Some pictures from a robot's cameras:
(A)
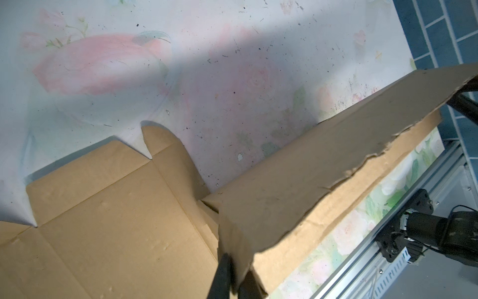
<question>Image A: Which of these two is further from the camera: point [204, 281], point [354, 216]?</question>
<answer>point [354, 216]</answer>
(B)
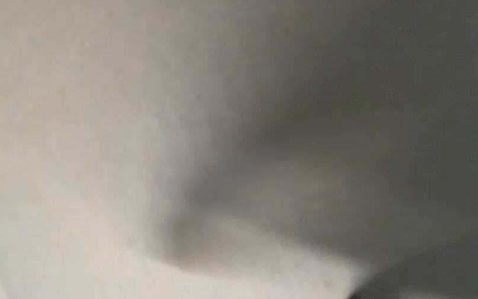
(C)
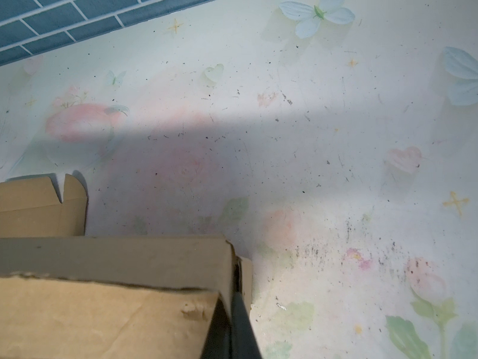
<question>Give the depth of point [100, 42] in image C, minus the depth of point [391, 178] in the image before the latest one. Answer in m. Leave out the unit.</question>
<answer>0.331</answer>
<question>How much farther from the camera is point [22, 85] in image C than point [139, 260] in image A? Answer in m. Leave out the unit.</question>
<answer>0.167</answer>
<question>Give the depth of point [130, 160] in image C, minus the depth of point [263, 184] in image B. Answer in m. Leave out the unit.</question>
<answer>0.236</answer>
